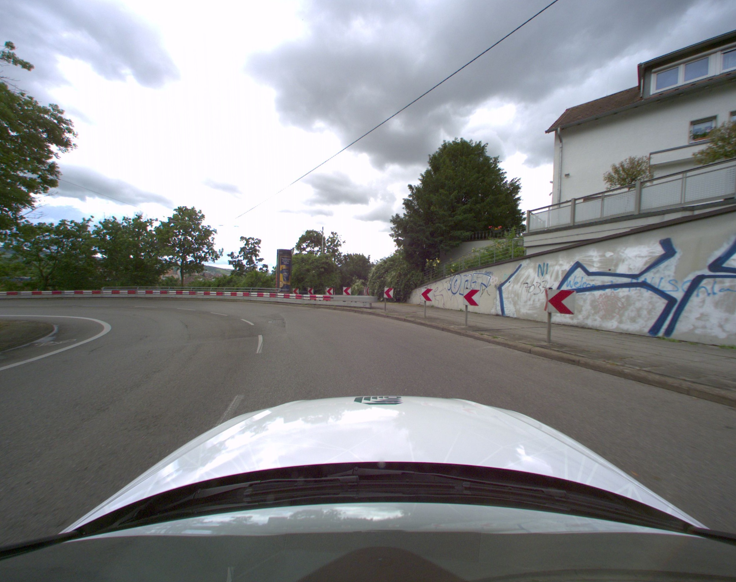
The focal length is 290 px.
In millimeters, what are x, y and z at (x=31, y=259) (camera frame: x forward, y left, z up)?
(32383, 37003, 3394)

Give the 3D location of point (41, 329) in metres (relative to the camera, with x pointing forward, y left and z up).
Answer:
(13.73, 15.16, -1.77)

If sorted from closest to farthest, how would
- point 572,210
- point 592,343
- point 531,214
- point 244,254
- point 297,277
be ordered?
1. point 592,343
2. point 572,210
3. point 531,214
4. point 297,277
5. point 244,254

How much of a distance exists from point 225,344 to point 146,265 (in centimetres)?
3752

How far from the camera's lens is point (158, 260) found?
33297 millimetres

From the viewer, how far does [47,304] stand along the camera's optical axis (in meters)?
28.0

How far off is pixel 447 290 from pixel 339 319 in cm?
684

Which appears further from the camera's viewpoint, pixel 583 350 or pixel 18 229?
pixel 18 229

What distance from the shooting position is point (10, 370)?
6.69m

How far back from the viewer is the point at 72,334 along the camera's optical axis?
1274cm

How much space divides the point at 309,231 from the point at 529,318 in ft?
123

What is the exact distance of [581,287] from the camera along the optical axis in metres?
9.14

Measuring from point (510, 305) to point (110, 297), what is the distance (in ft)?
131

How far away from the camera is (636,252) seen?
7.76 metres

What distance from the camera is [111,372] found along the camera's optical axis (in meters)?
6.13

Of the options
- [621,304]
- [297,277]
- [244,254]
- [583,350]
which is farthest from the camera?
[244,254]

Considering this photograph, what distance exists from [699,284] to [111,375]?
12.9 meters

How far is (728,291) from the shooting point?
605 cm

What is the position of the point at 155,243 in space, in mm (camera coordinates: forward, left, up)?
(39083, 28416, 6229)

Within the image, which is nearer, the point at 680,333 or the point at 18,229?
the point at 680,333

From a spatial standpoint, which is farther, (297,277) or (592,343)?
(297,277)

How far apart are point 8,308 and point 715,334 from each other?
43747 mm

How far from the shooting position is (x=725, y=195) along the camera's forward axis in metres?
6.72
